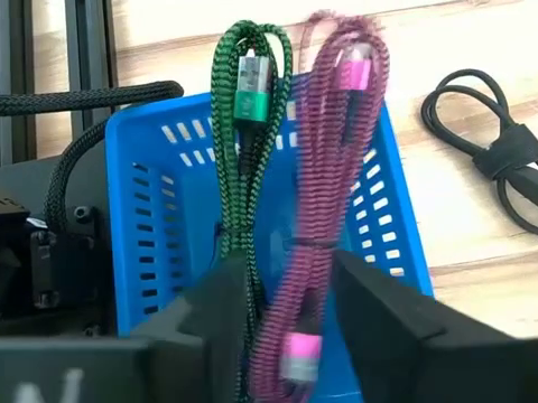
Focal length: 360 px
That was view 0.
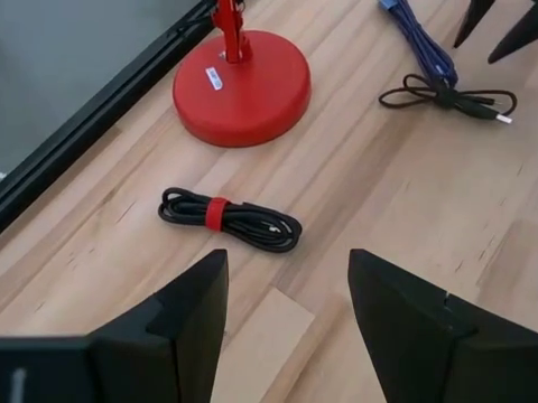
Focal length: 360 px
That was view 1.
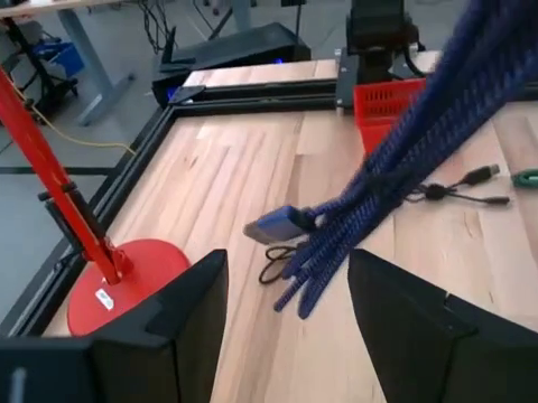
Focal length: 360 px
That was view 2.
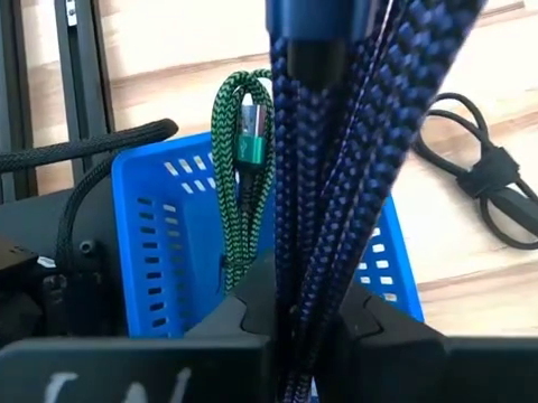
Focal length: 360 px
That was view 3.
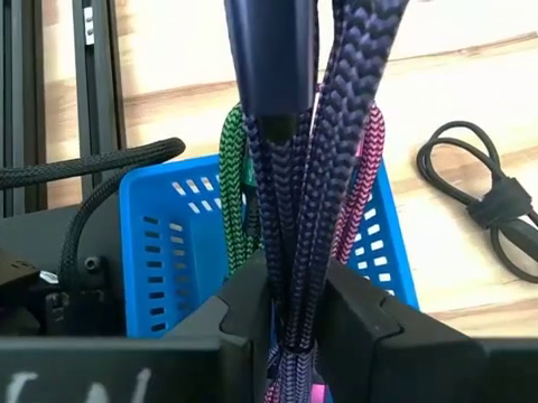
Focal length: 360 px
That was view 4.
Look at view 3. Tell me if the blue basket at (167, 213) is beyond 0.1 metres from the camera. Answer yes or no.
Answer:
Yes.
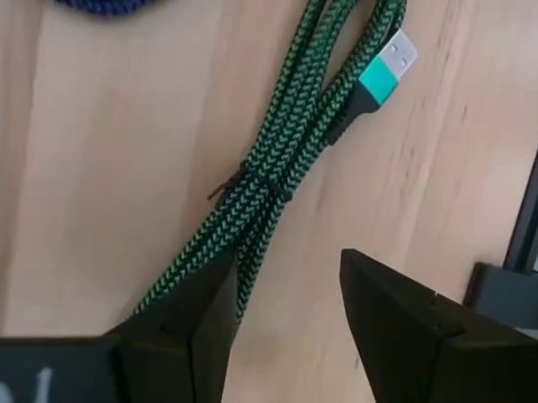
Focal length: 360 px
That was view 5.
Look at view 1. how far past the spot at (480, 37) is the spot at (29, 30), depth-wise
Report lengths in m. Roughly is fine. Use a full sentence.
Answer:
With the spot at (480, 37) set to zero depth, the spot at (29, 30) sits at 1.57 metres.
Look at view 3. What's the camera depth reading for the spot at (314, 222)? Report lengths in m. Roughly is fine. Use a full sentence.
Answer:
Measured from the camera, the spot at (314, 222) is 0.06 metres away.
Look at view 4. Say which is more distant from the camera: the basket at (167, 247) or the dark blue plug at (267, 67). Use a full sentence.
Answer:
Comparing how far the basket at (167, 247) and the dark blue plug at (267, 67) are from the camera, the farther is the basket.
